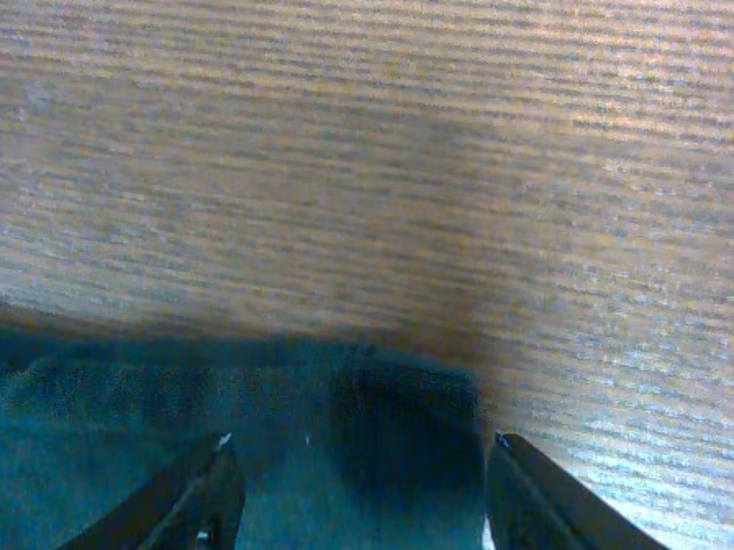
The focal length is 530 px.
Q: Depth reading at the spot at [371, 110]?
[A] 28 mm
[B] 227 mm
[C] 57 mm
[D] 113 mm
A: [D] 113 mm
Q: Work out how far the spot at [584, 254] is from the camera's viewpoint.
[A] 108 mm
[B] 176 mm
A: [A] 108 mm
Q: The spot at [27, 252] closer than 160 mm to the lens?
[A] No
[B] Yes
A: [B] Yes
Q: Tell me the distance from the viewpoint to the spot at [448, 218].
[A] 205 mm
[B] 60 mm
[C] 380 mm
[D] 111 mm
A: [D] 111 mm
